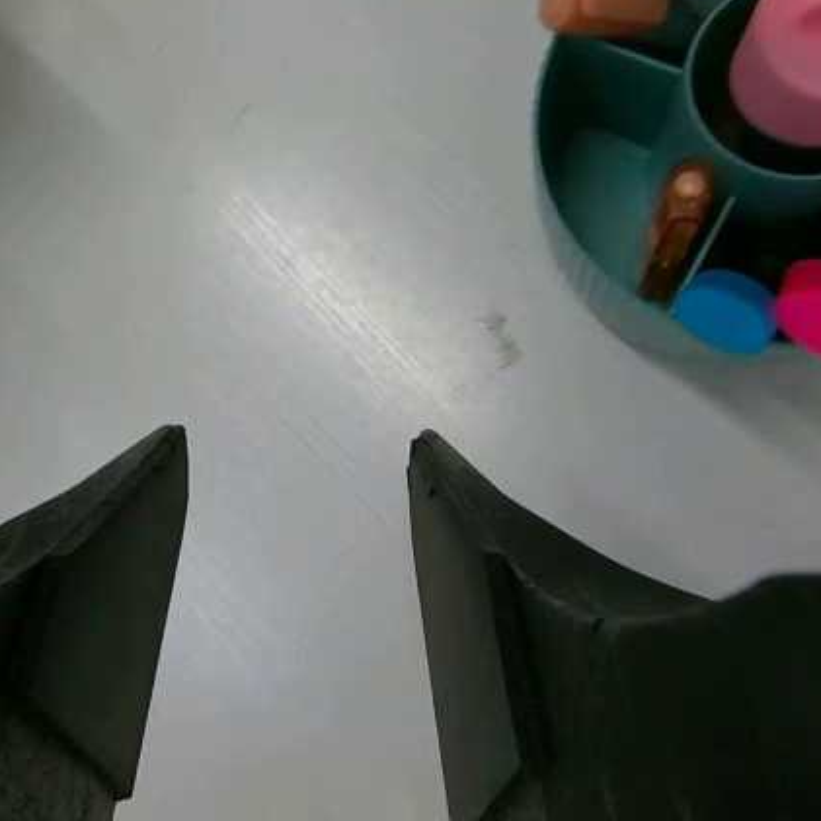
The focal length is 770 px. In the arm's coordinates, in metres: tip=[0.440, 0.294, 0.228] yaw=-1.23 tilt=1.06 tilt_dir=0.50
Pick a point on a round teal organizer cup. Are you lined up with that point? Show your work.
Round teal organizer cup: pixel (626, 110)
Where the gripper would land, going straight down: (438, 465)
Error right in the picture ≈ 0.082 m
Error up in the picture ≈ 0.129 m
Picture right, in the arm's axes = (cos(yaw), sin(yaw)) = (cos(-1.23), sin(-1.23)) = (0.334, -0.942)
Picture up, in the arm's axes = (-sin(yaw), cos(yaw)) = (0.942, 0.334)
Move = error right × picture right + error up × picture up = 0.082 × (0.334, -0.942) + 0.129 × (0.942, 0.334) = (0.149, -0.034) m
Target = tip + move = (0.440, 0.294) + (0.149, -0.034) = (0.589, 0.260) m
Distance to move = √(0.149² + (-0.034)²) = 0.153 m
Lined up (within 0.02 m)? 0.153 ≥ 0.02, so no
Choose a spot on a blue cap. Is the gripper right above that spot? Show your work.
Blue cap: pixel (726, 309)
Where the gripper would land, going straight down: (438, 465)
Error right in the picture ≈ 0.097 m
Error up in the picture ≈ 0.039 m
Picture right, in the arm's axes = (cos(yaw), sin(yaw)) = (cos(-1.23), sin(-1.23)) = (0.334, -0.942)
Picture up, in the arm's axes = (-sin(yaw), cos(yaw)) = (0.942, 0.334)
Move = error right × picture right + error up × picture up = 0.097 × (0.334, -0.942) + 0.039 × (0.942, 0.334) = (0.069, -0.078) m
Target = tip + move = (0.440, 0.294) + (0.069, -0.078) = (0.509, 0.216) m
Distance to move = √(0.069² + (-0.078)²) = 0.104 m
Lined up (within 0.02 m)? 0.104 ≥ 0.02, so no
